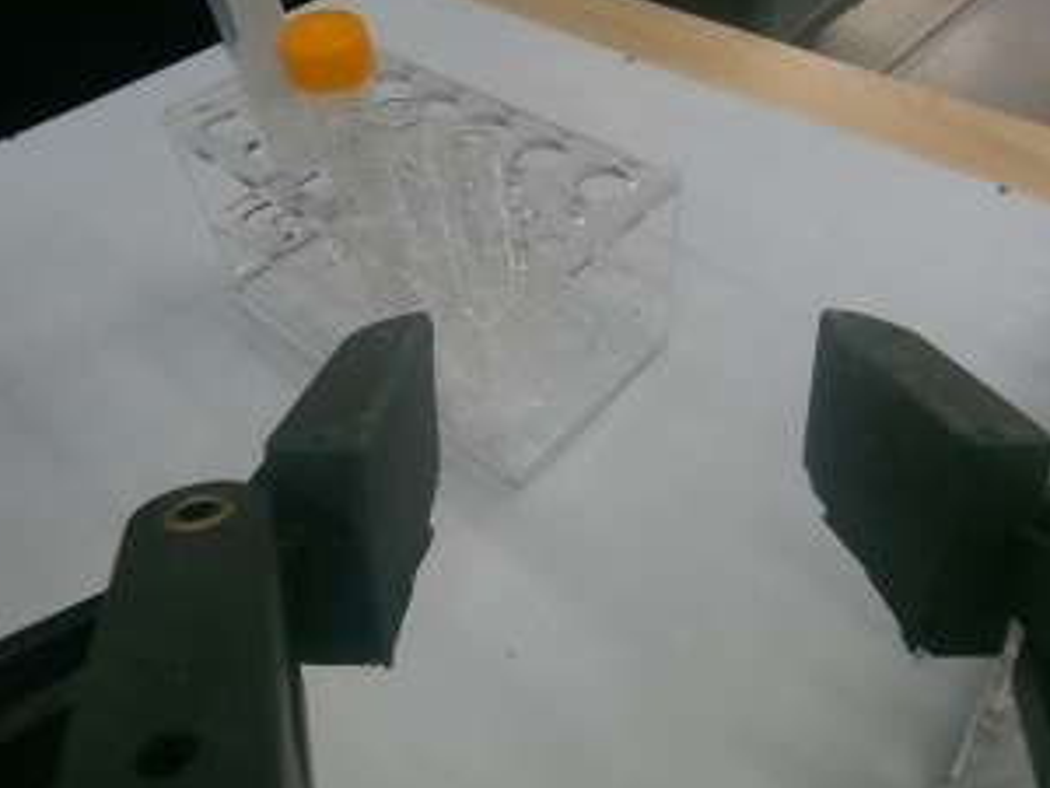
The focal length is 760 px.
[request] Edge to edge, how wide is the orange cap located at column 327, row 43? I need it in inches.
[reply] About 0.8 in
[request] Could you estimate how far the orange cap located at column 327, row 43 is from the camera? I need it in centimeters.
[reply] About 17.5 cm
